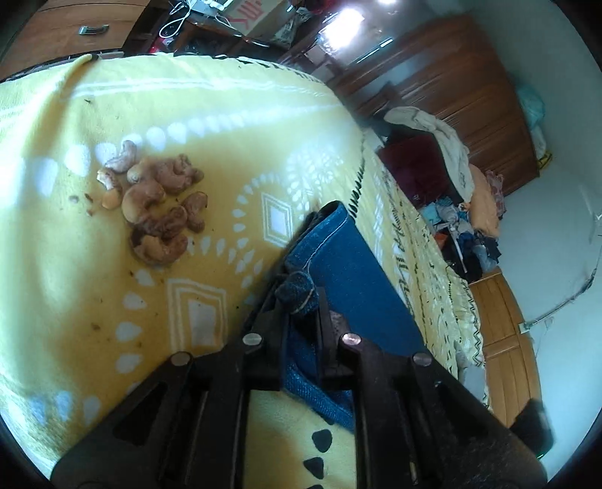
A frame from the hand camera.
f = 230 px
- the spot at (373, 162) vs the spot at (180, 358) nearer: the spot at (180, 358)
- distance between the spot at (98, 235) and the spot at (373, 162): 821 millimeters
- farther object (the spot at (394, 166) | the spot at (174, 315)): the spot at (394, 166)
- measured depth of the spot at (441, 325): 658 millimeters
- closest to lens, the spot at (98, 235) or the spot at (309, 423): the spot at (98, 235)
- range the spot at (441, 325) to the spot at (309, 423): 777 millimeters
